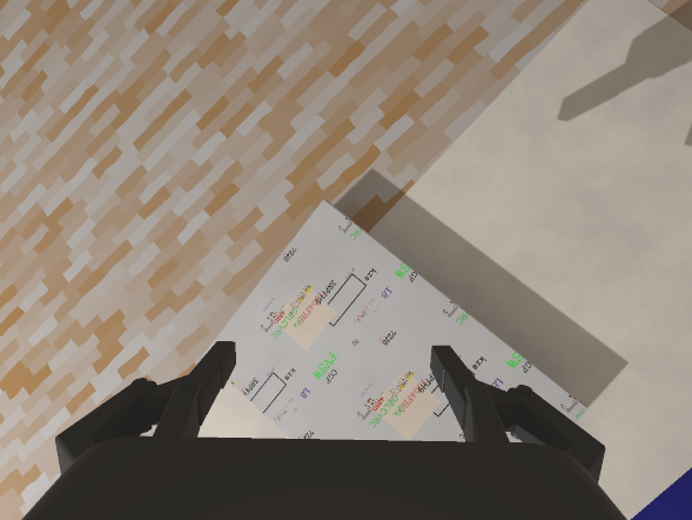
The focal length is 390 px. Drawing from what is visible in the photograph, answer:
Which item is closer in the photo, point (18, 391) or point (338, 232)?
point (338, 232)

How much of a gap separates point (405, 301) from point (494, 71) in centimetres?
18.6

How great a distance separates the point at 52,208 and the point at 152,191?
0.345 ft

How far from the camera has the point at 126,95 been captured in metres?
0.349

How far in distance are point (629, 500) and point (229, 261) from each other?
0.336 meters

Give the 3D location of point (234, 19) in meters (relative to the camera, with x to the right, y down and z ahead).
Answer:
(-0.096, -0.207, 0.333)

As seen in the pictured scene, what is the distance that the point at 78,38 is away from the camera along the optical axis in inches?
14.19

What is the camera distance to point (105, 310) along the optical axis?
34.3 cm

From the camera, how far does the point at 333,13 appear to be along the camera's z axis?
318mm

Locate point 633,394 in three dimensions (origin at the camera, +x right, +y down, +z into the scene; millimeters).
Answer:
(196, 92, 268)

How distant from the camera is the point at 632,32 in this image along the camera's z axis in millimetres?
278

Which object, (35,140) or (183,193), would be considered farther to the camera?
(35,140)

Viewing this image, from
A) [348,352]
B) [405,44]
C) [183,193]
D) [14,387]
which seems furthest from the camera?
[14,387]

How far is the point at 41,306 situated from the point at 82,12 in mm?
278

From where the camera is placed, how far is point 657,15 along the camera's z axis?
10.87 inches

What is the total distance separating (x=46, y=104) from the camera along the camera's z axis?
0.363 m

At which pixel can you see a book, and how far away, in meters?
(362,342), 0.272 meters

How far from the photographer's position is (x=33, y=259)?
0.358 m
